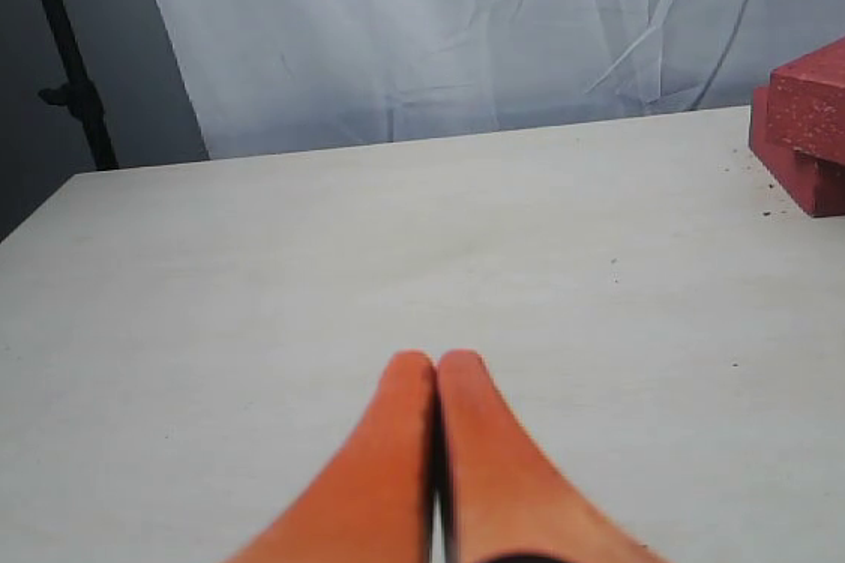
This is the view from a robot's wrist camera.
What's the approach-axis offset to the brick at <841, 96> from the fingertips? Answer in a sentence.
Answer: Along the gripper's pointing direction, the brick at <841, 96> lies ahead of the fingertips by 34.9 cm.
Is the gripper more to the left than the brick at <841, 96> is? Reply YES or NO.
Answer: YES
